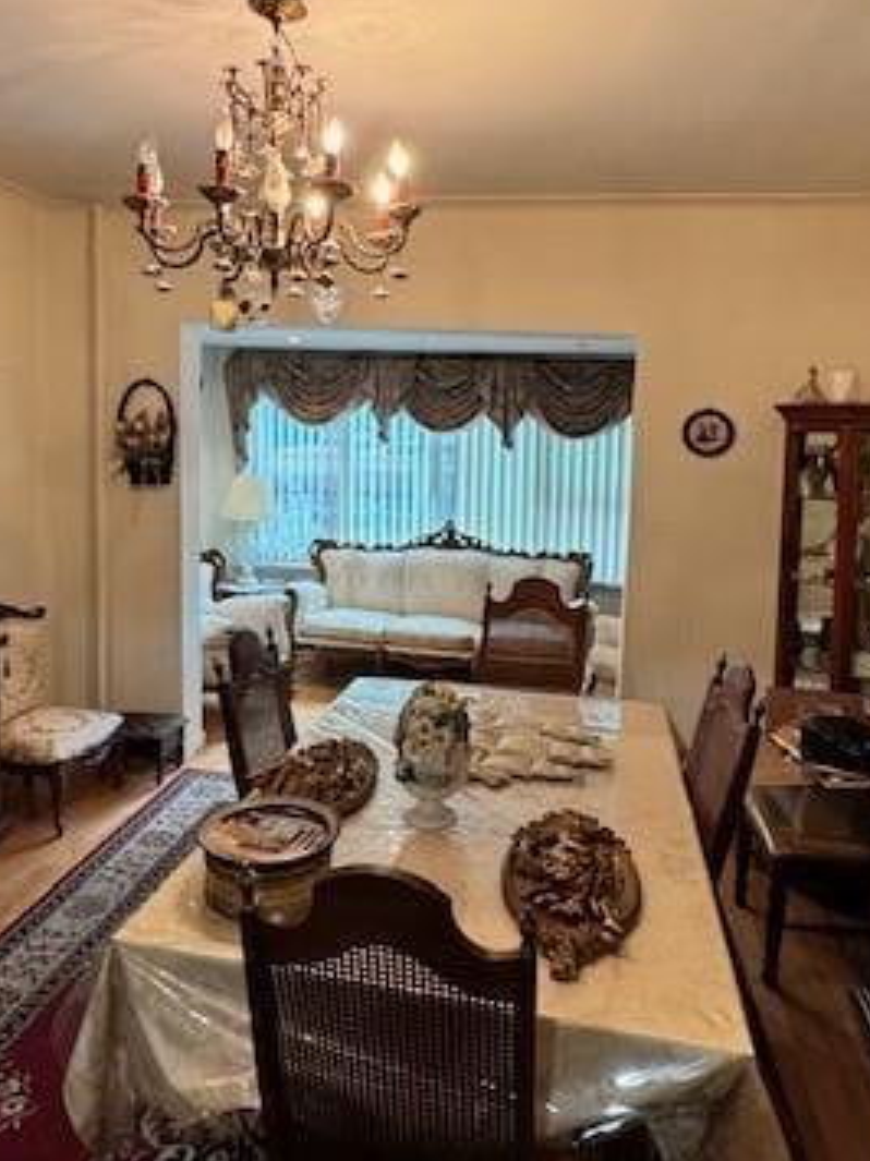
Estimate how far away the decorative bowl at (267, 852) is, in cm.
178.9
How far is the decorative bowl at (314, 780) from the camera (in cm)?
232.1
